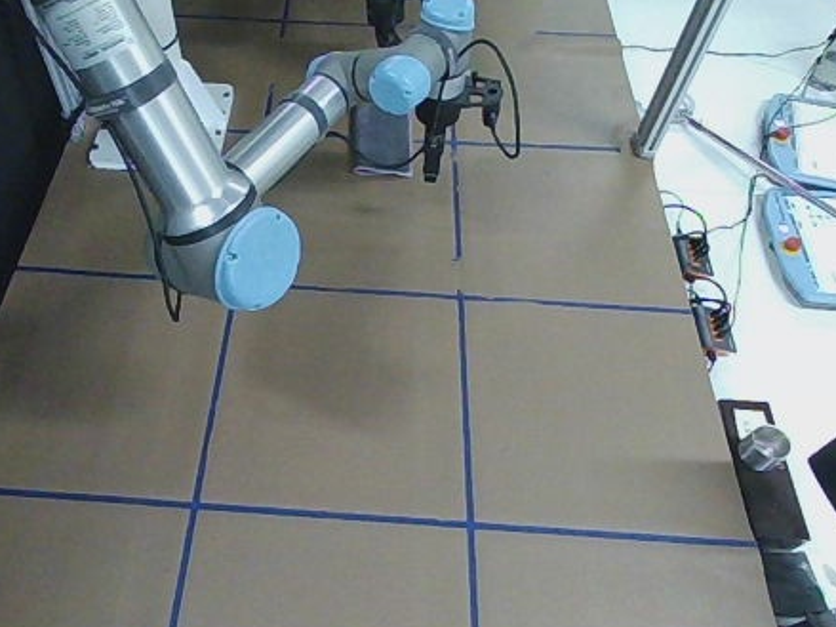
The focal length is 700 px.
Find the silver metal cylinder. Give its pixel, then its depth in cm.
(764, 448), 108.7 cm
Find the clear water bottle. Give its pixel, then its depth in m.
(835, 69), 1.626 m
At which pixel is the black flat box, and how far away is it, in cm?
(770, 500), 106.5 cm
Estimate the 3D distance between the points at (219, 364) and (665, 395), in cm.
71.9
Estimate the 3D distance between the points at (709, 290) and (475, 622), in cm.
82.4
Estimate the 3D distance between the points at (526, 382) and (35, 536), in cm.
77.9
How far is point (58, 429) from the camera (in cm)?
109.0
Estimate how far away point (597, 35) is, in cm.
168.7
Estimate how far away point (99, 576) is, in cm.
96.5
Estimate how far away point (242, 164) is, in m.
0.940
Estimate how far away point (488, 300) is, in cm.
123.3
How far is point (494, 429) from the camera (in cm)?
109.2
